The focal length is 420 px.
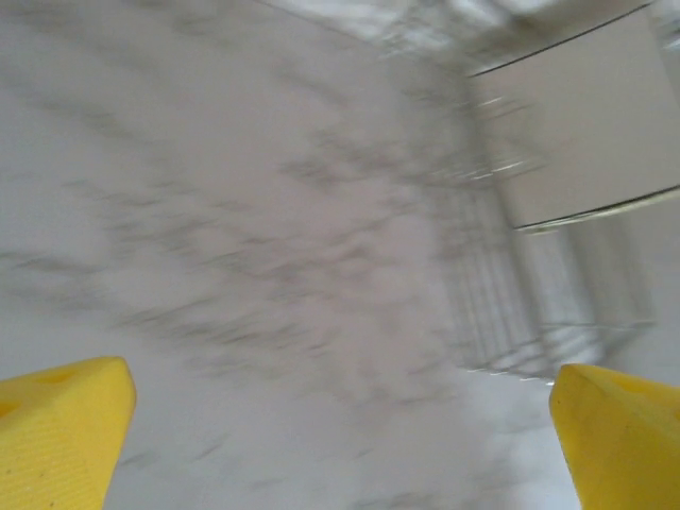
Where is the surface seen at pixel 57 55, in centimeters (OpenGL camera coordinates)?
(-17.3, 12.2, -25.4)

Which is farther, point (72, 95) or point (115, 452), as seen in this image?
point (72, 95)

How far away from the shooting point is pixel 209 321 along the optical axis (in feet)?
0.901

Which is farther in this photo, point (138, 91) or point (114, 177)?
point (138, 91)

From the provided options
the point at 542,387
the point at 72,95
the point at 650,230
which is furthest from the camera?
the point at 650,230

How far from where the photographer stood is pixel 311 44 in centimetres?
41.0

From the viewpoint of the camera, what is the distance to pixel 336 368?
332 mm

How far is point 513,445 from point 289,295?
0.330 metres

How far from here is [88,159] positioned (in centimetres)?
25.1

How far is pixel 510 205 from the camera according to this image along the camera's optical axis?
52.6 cm

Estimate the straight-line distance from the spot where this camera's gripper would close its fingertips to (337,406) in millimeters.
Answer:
245

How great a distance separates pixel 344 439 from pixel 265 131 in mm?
255

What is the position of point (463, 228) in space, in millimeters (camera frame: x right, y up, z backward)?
(153, 29, -507)

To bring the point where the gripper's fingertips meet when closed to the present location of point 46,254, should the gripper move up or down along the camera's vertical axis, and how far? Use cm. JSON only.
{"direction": "up", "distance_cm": 2.9}

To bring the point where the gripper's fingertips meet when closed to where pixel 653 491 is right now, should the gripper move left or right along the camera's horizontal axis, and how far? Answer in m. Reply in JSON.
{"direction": "right", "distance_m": 0.050}

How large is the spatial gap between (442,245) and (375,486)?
255 mm

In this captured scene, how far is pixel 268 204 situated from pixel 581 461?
27.8 cm

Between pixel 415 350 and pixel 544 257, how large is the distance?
356 millimetres

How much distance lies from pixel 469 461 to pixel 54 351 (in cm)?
37.0

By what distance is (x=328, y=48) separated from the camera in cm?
42.6

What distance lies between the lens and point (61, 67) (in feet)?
0.831

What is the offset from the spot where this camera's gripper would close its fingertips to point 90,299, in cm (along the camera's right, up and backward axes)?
(-14.1, 0.4, -13.8)

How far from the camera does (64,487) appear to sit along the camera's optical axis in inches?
2.90

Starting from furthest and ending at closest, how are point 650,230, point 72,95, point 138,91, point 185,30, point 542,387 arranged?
point 650,230 → point 542,387 → point 185,30 → point 138,91 → point 72,95

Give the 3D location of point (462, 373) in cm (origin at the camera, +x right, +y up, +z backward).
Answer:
(13.0, -12.6, -43.6)

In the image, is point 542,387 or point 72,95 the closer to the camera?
point 72,95

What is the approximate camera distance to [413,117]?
1.630 ft
